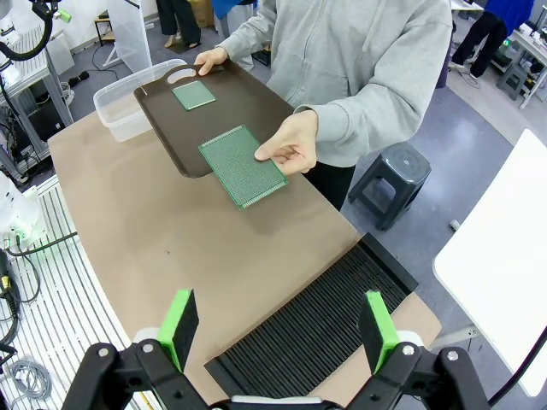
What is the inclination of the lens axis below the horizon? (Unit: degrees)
59
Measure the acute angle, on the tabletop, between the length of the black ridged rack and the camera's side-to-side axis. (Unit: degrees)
40
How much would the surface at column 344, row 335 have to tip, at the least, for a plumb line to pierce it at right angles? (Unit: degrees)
1
